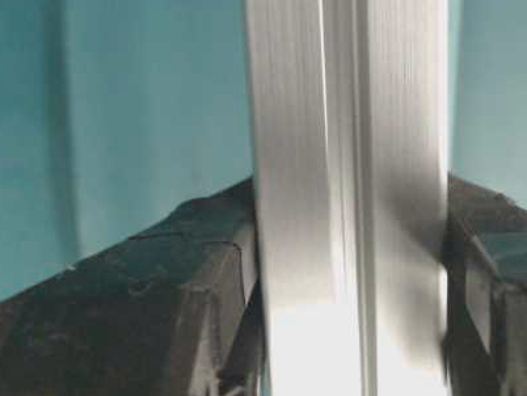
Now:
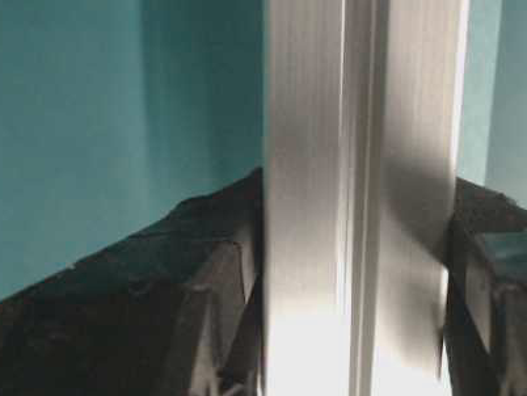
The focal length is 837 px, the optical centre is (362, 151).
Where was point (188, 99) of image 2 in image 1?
hidden
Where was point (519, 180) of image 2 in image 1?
[468, 105]
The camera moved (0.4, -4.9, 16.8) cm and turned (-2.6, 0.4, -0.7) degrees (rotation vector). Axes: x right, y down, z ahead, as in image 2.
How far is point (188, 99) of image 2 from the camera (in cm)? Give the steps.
In image 1: hidden, so can't triangulate
Depth ≈ 22.3 cm
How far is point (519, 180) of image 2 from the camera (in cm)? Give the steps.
In image 1: (468, 105)
Lens distortion: small
With the camera's turn undone = (468, 105) rotated by (2.6, -0.4, 0.7) degrees = (463, 68)
Disparity in y = 68 − 180 = -112 px
Pixels from centre = 68 − 151 = -83 px
Depth = (focal length × move down − pixels from centre × move ahead) / disparity = (837 × (-4.9) − (-83) × 16.8) / (-112) = (-4101.3 − (-1394.4)) / (-112) = -2706.9 / (-112) = 24.2 cm
